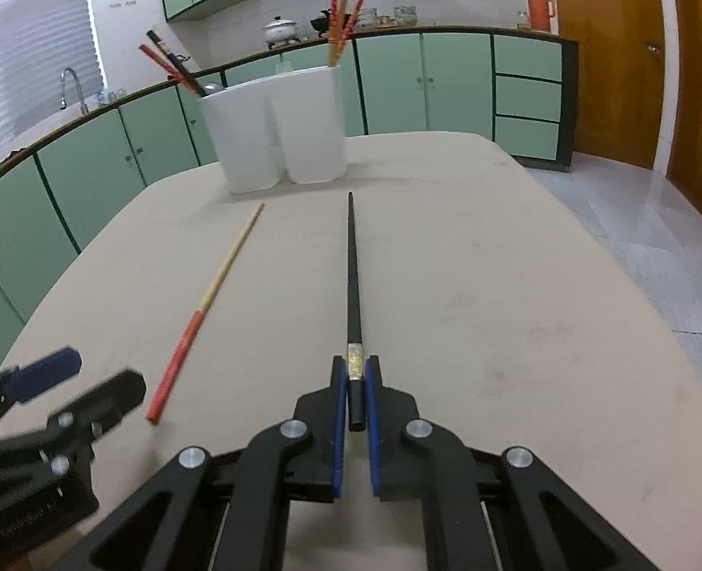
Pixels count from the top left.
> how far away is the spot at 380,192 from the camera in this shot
0.30 m.
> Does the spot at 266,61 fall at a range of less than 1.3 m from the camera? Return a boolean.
False
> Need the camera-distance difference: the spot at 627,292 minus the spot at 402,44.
-1.20 m.
